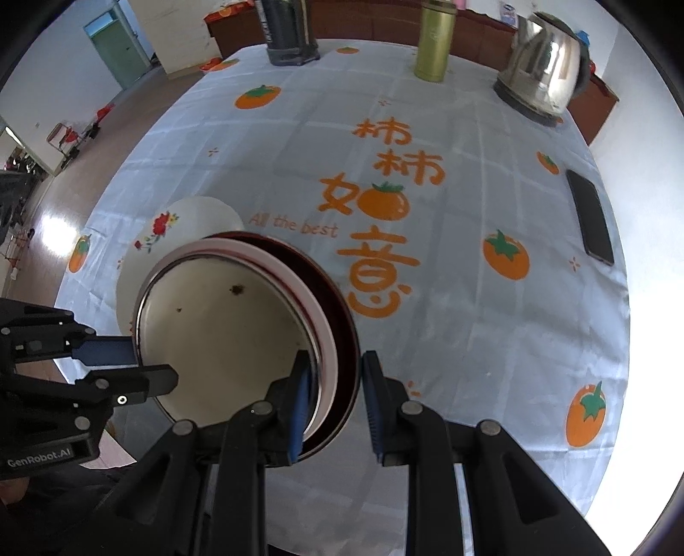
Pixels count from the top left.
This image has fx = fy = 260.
the point at (x=281, y=515) depth from viewpoint: 181mm
depth to the point at (x=380, y=297): 237mm
proximity winner the point at (x=355, y=113) vs the point at (x=128, y=306): the point at (x=128, y=306)
the point at (x=512, y=350) depth (from camera): 208mm
depth to the point at (x=392, y=358): 220mm
the point at (x=467, y=166) distance to camera: 277mm
distance from the point at (x=512, y=350) to the point at (x=355, y=113): 370mm
